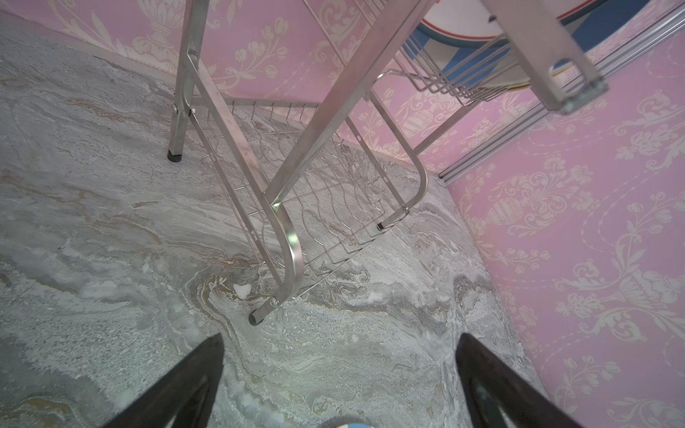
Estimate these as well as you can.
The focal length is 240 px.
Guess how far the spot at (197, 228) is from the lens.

0.302 m.

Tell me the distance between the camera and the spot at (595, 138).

0.626 m.

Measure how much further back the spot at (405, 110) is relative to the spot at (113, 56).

0.257 m.

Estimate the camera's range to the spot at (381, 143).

0.689 m.

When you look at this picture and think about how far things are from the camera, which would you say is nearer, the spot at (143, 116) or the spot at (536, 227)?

The spot at (143, 116).

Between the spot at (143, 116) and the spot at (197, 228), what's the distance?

0.169 m.

